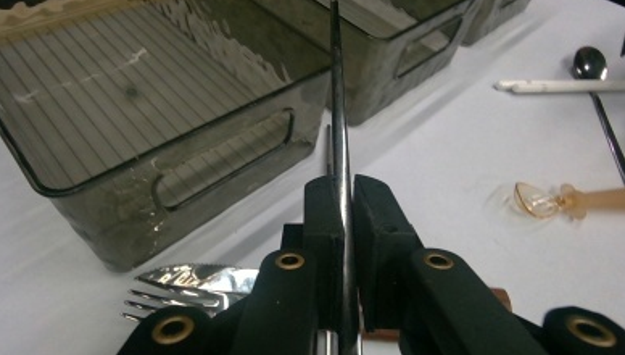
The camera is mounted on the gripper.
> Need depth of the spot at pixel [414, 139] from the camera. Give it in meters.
0.277 meters
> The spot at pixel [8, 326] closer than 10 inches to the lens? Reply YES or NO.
YES
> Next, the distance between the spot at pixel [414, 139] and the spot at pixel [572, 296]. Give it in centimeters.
14.5 centimeters
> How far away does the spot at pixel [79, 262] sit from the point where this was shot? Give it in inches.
7.4 inches
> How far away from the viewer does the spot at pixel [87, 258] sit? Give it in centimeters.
19.0 centimeters
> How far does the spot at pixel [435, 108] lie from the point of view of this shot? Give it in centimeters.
30.1 centimeters
